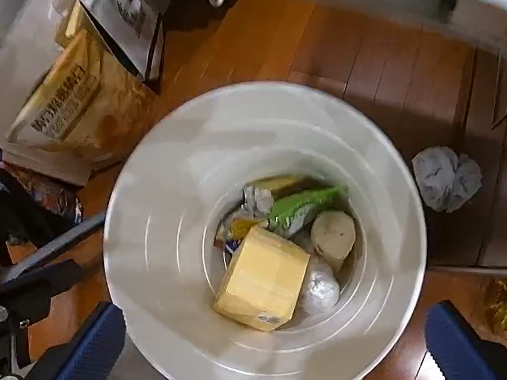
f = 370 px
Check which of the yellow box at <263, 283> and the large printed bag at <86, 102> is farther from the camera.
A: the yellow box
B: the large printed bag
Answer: B
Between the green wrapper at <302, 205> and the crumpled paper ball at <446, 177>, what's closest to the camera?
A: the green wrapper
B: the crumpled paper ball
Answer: A
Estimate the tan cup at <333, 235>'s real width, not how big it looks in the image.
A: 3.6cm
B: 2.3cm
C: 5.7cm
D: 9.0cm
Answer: C
